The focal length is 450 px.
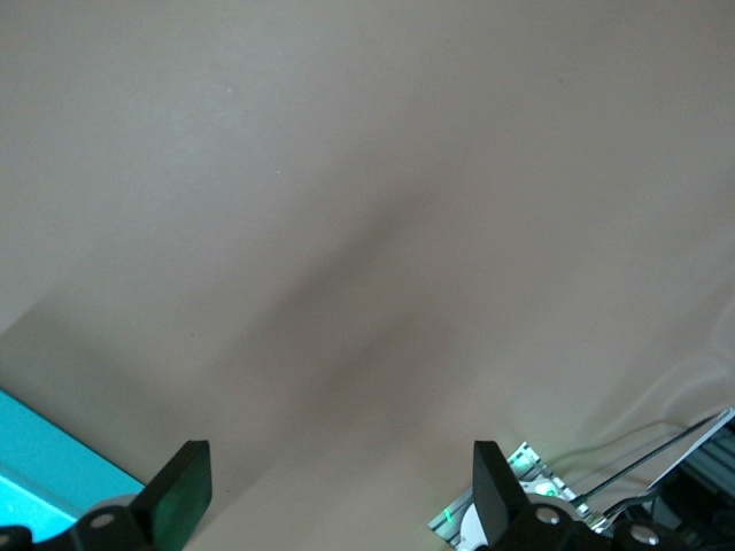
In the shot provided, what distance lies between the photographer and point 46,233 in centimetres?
44.9

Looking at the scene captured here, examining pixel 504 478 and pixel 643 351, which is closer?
pixel 504 478

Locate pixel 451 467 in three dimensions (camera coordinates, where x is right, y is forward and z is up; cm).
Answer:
(11.9, 65.4, -27.6)

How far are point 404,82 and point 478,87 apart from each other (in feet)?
0.286

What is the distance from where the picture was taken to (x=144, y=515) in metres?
0.112

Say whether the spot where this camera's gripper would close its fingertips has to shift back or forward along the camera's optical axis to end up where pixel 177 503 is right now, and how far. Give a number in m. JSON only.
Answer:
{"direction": "back", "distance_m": 0.039}

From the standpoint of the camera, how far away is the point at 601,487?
73.1 cm

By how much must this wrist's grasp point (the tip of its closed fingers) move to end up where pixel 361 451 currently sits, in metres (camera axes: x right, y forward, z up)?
(-0.003, 0.446, -0.173)

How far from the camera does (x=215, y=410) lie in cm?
54.5

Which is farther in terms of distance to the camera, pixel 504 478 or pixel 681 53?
pixel 681 53

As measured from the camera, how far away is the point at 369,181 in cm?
50.7

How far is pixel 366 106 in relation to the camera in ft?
1.584

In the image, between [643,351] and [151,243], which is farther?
[643,351]

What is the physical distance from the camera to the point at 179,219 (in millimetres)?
474

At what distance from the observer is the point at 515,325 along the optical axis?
1.991 ft

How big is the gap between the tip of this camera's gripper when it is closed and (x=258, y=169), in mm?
378

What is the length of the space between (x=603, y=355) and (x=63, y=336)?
2.312 ft

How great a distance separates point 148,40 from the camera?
42.1 cm

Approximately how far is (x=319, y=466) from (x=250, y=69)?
49.5 centimetres

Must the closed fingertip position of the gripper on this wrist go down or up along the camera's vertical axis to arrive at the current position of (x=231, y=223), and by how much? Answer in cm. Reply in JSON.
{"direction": "up", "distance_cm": 12.5}

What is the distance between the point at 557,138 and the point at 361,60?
25.7 centimetres

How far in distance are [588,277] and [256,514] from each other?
0.559m

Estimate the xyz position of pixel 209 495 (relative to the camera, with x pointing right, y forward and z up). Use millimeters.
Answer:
(-56, 152, -74)

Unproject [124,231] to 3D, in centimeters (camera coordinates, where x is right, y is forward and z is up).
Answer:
(-25.9, 46.5, 5.2)

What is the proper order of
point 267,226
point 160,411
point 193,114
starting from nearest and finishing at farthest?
point 193,114
point 267,226
point 160,411

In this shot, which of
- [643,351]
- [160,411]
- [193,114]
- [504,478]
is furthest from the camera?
[643,351]

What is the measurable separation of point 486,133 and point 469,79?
0.063m
